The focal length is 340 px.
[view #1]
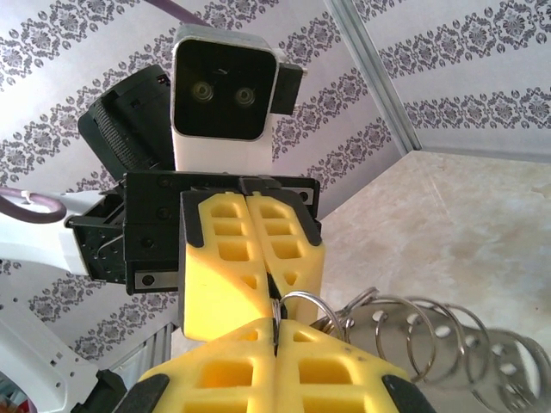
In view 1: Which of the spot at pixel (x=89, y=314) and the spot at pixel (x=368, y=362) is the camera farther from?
The spot at pixel (x=89, y=314) is farther.
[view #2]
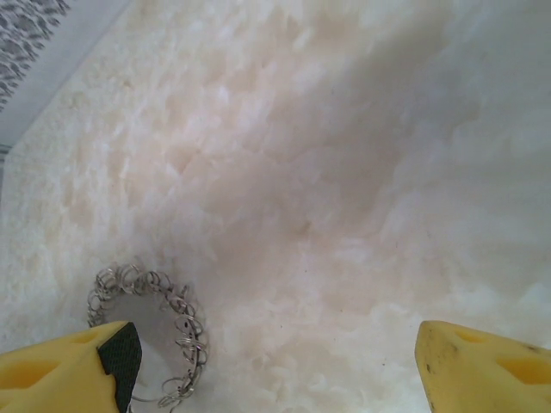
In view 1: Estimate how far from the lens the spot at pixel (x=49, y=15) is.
60.6 centimetres.
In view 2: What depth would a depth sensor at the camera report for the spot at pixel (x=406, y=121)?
Somewhere near 17.7 centimetres.
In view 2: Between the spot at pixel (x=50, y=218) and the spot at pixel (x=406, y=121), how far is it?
Looks like 51.2 centimetres.
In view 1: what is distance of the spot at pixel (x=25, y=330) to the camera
About 39.5 centimetres from the camera.
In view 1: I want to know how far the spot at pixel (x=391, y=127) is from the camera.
Somewhere near 83.2 centimetres.
